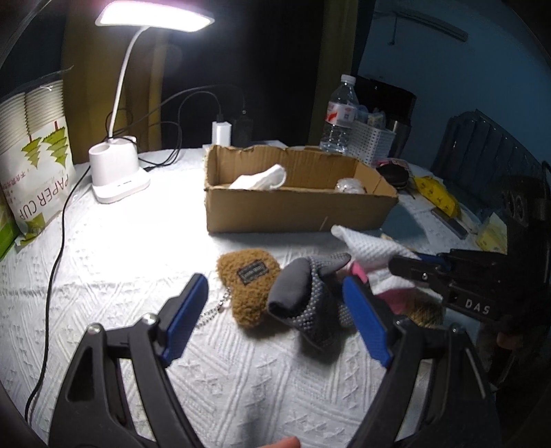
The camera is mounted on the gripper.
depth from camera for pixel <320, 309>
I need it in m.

0.150 meters

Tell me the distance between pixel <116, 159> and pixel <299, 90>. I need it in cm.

92.9 centimeters

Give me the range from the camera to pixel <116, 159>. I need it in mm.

259 millimeters

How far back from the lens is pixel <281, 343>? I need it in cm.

15.5 centimeters

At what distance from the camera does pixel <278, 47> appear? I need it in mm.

710 millimeters

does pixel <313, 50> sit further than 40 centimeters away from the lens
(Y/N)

Y

